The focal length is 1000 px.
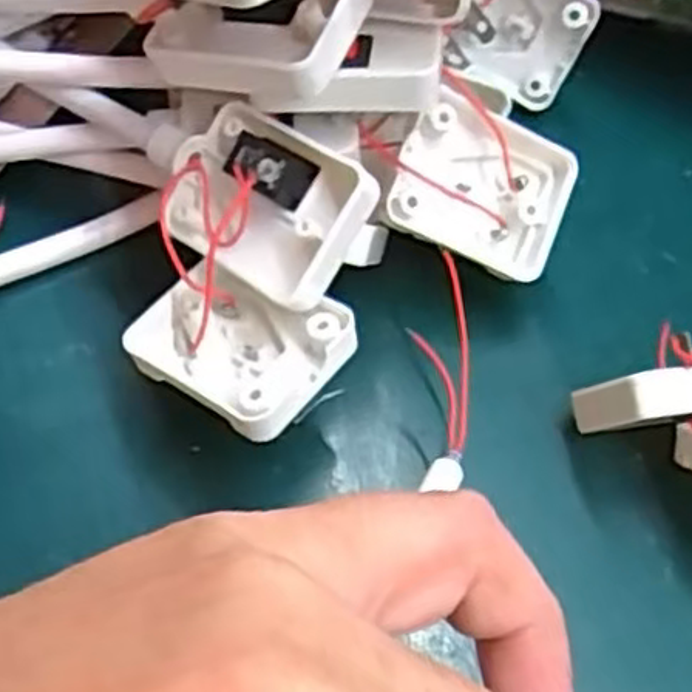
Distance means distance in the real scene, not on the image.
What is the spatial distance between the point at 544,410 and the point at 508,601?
0.447 feet

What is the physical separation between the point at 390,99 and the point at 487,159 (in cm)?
4.8

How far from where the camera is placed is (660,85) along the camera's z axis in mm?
338

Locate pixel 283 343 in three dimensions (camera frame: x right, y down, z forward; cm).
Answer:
(-1.5, -0.1, 24.3)

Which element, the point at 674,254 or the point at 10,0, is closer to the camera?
the point at 10,0

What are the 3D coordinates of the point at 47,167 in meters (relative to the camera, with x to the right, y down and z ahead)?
(-0.085, -0.051, 0.288)

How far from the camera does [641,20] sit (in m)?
0.343

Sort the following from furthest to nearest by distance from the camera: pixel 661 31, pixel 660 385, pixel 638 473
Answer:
1. pixel 661 31
2. pixel 638 473
3. pixel 660 385

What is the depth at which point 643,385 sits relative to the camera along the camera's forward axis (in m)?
0.233

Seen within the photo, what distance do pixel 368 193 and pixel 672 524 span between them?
0.117 m

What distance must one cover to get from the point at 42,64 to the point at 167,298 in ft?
0.233

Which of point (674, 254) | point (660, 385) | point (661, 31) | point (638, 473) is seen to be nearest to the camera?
point (660, 385)

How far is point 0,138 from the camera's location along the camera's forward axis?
277 millimetres

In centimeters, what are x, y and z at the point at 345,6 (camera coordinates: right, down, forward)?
(0.0, -7.7, 23.0)

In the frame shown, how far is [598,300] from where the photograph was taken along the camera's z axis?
0.963 ft

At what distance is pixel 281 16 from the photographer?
9.48 inches

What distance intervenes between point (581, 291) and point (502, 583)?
0.166 m

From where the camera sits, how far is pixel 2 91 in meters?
0.304

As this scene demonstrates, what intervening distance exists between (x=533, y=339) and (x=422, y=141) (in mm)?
64

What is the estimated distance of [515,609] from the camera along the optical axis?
5.64 inches

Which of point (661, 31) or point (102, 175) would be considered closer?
point (102, 175)

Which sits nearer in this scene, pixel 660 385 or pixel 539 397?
pixel 660 385

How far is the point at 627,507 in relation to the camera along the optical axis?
261mm
